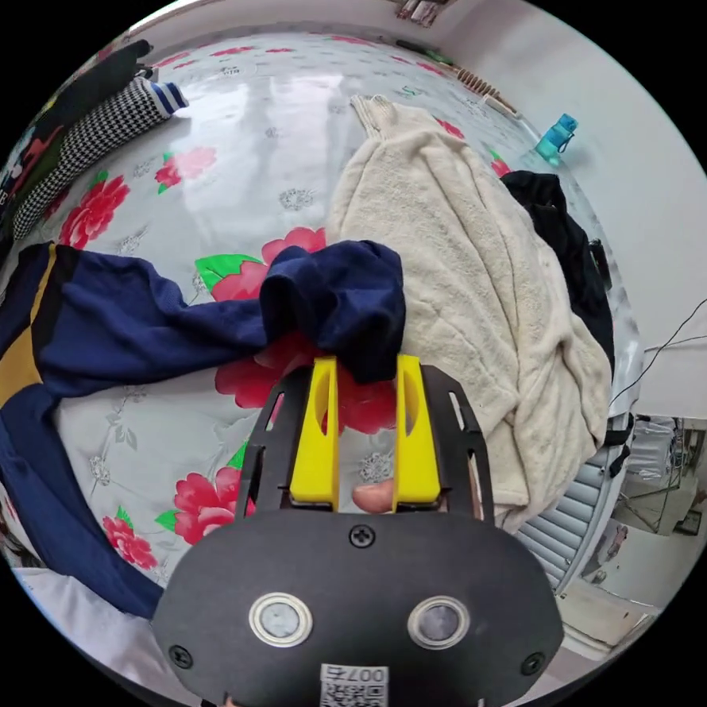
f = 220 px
Would you say the spot at (217, 434) or the spot at (427, 198) is farther from the camera?

The more distant is the spot at (427, 198).

What's the camera depth reading for the spot at (484, 460)?

Maybe 66 mm.

Who's farther from the camera here, the spot at (229, 241) or the spot at (166, 417)?

Farther: the spot at (229, 241)

Report the depth value at the spot at (496, 361).

Around 179 mm.

